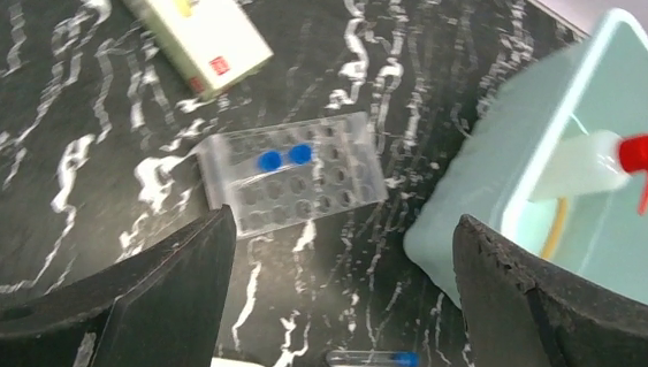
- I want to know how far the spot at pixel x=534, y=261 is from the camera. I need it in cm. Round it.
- 10 cm
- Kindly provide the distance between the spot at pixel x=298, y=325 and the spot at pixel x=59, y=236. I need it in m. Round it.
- 0.18 m
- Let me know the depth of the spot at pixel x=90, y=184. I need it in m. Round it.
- 0.34 m
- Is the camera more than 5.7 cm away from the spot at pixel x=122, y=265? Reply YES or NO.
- YES
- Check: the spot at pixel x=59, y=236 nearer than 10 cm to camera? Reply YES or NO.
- NO
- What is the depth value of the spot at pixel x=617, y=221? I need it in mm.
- 514 mm
